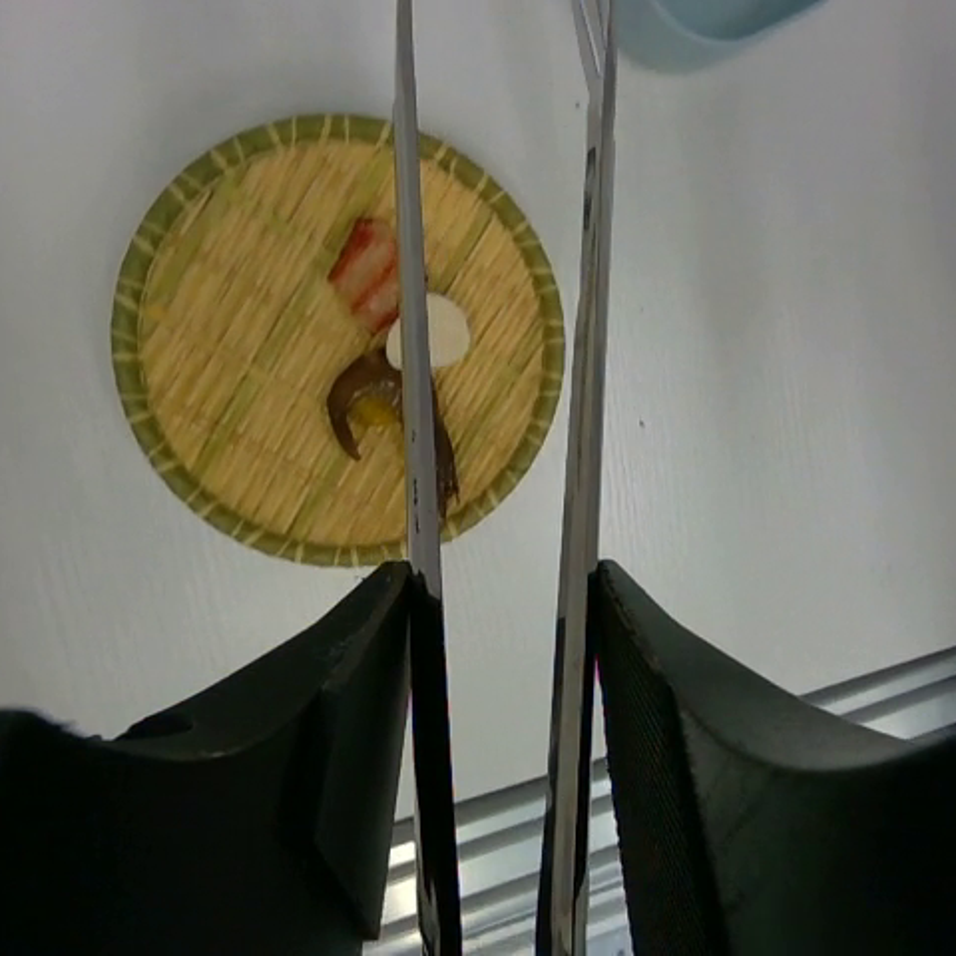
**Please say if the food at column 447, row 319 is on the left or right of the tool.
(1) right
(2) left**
(2) left

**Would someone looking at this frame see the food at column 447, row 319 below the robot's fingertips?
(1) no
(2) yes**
(1) no

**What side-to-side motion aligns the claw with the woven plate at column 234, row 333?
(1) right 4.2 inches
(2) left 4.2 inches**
(2) left 4.2 inches

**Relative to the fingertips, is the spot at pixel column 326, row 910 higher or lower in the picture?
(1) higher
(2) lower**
(2) lower

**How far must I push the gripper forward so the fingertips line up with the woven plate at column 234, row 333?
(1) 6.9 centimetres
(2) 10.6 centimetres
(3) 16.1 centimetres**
(3) 16.1 centimetres

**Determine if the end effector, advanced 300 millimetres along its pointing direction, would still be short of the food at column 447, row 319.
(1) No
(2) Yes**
(1) No

